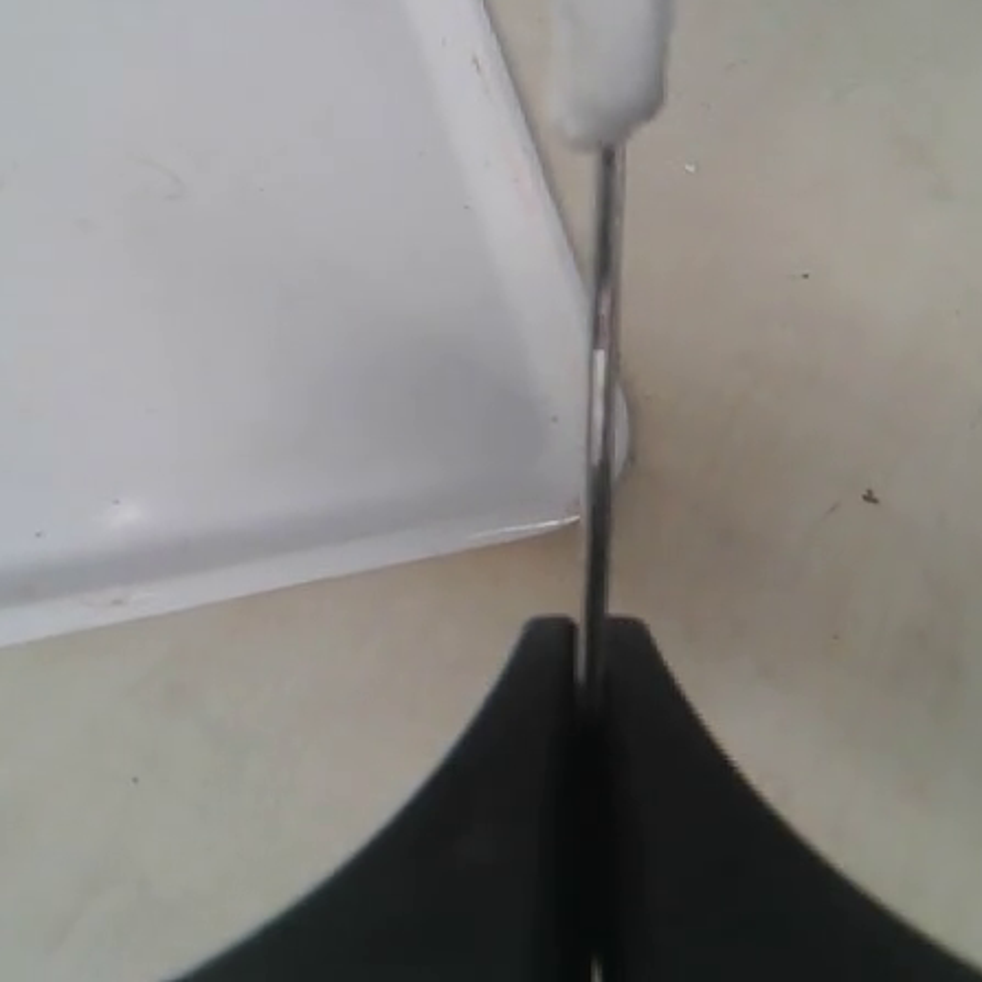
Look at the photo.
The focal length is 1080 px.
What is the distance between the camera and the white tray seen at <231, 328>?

9.8 inches

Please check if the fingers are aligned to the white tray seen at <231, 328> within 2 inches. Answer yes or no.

No

